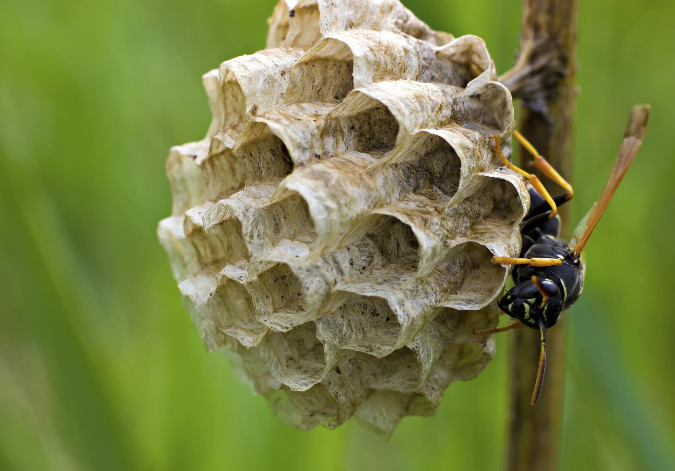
(1) Please tell me how long the wasp near (551, 253) is. Use metres.
Solution: 0.019
(2) I'm about to grab the wasp near (551, 253). How wide is it in metres?
Solution: 0.004
(3) Looking at this photo, what's the depth of the wasp near (551, 253) in metres?
Solution: 0.048
